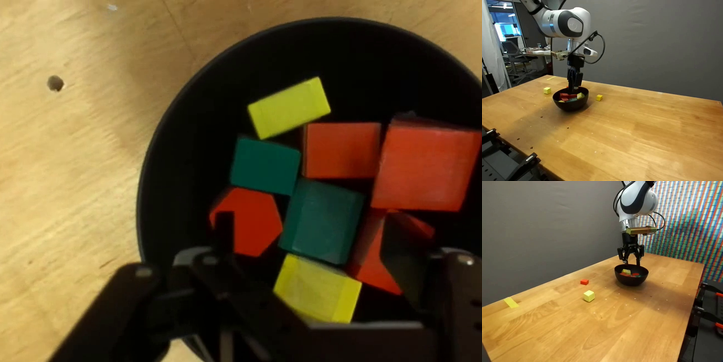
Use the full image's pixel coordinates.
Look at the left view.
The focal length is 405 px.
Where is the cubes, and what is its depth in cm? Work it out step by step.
Position in the image: (321, 221)
Edges: (311, 258), (331, 186)
Apparent span = √((331 - 311)² + (258 - 186)²) = 75 px
Physical span ≈ 3.9 cm
Distance = focal length · physical span / apparent span = 405 · 3.9 / 75 = 21.1 cm
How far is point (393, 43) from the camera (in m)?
0.177
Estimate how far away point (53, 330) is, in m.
0.254
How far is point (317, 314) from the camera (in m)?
0.201
